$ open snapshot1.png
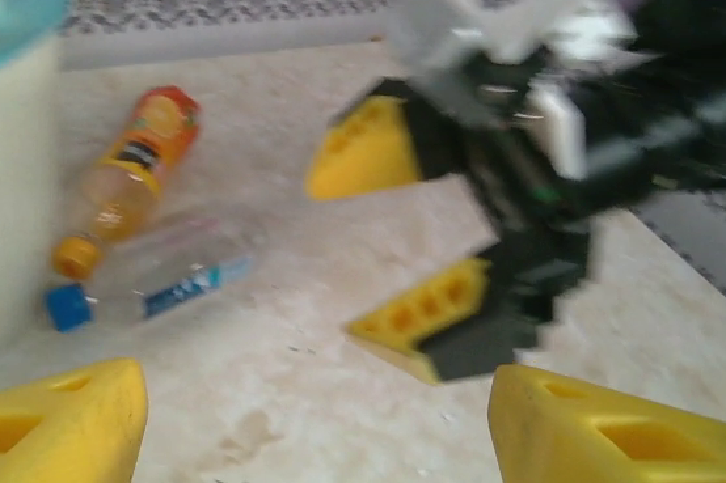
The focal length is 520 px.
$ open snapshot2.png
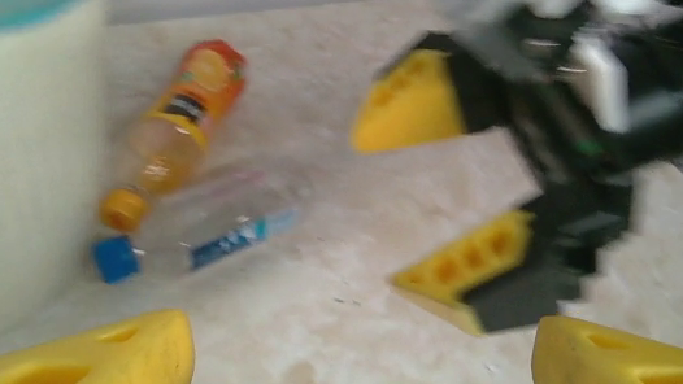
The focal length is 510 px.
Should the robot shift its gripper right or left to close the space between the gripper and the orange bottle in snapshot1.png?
left

